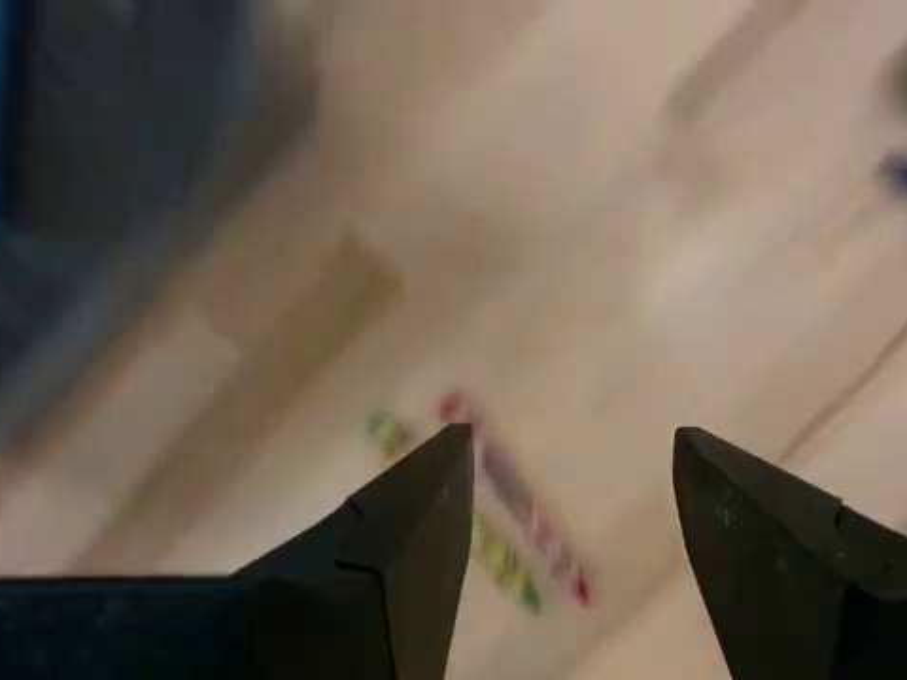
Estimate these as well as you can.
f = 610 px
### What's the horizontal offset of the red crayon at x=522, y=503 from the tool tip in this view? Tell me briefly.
For the red crayon at x=522, y=503: 1 centimetre to the left.

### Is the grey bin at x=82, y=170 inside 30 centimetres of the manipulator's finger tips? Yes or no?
Yes

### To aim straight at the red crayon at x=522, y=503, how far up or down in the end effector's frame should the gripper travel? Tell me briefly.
A correction of 7 centimetres down.

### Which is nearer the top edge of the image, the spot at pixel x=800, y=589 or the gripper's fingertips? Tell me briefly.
The gripper's fingertips are nearer the top of the image than the spot at pixel x=800, y=589.

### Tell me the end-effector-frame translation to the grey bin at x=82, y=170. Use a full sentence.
It's 14 centimetres left, 4 centimetres up and 9 centimetres forward in the gripper's frame.

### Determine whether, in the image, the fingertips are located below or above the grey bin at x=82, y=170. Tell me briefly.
The fingertips appear below the grey bin at x=82, y=170 in the image.

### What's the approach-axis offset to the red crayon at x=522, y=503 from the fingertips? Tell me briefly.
Something like 9 centimetres.

